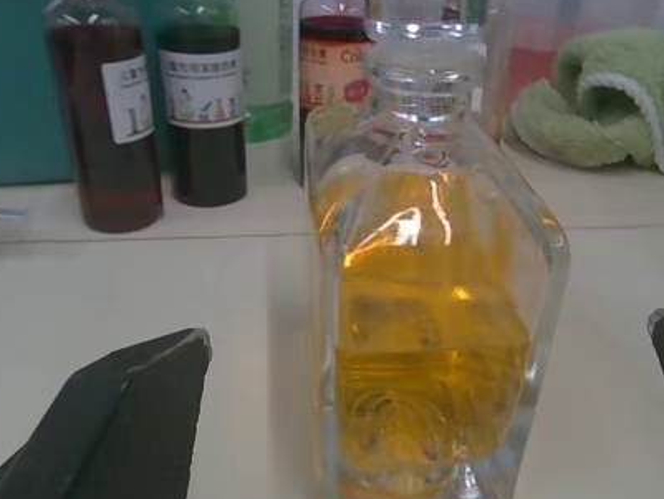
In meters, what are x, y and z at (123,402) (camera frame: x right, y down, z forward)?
(-0.022, 0.016, 0.071)

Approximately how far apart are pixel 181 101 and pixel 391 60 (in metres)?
0.176

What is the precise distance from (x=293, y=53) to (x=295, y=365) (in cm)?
23.8

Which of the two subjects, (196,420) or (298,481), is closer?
(196,420)

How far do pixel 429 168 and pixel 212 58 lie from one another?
0.183m

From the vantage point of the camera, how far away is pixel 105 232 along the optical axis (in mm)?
301

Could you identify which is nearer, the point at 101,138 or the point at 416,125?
the point at 416,125

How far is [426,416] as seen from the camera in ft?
0.503

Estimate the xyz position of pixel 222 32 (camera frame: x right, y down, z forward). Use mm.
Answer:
(-49, -97, 301)

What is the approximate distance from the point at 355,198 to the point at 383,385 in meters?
0.043

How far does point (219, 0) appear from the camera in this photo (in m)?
0.301

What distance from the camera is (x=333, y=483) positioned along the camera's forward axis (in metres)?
0.161

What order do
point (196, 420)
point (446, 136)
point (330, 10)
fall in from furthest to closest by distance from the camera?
point (330, 10) → point (446, 136) → point (196, 420)

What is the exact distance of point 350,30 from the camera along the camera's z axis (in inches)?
12.46

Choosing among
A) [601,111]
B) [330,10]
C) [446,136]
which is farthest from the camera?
[601,111]

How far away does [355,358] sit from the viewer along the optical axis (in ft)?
0.476

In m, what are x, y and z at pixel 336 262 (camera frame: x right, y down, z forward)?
(0.001, 0.003, 0.138)

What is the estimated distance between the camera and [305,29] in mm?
319

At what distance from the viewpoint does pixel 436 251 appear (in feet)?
0.458

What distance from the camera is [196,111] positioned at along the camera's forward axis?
0.306 metres

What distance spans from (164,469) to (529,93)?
38.7cm

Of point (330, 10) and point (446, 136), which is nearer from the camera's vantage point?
point (446, 136)

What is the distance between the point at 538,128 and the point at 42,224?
0.904 feet
